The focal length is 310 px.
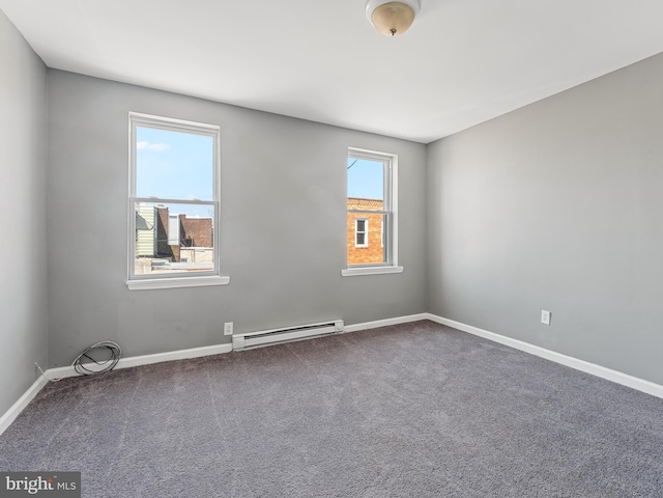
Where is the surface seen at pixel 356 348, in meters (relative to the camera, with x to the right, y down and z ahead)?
(0.27, 1.05, 3.29)

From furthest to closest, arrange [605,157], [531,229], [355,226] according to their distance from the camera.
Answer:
[355,226]
[531,229]
[605,157]

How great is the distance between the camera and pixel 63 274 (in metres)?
2.55

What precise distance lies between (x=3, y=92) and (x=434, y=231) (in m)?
4.27

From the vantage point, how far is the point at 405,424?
193cm

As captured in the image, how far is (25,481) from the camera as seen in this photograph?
1436mm

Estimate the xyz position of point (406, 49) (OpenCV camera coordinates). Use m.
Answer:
(0.54, -1.44, 2.24)

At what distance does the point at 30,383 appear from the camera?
223 cm

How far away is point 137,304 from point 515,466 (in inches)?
118

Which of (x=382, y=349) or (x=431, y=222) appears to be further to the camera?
(x=431, y=222)

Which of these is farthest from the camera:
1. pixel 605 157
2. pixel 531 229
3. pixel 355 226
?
pixel 355 226

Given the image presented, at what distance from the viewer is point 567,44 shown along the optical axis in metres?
2.15

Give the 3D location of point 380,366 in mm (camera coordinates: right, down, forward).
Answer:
(448, 1069, 2818)

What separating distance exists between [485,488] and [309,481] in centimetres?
82

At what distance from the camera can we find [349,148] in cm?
387

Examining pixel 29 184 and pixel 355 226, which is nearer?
pixel 29 184

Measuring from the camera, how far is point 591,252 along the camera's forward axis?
2.68m

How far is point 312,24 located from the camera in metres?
1.98

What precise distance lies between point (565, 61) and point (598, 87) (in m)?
0.52

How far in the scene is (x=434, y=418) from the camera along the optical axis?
2.00m

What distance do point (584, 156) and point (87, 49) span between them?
406 cm

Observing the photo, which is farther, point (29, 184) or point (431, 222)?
point (431, 222)

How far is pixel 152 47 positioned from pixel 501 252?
12.2 ft
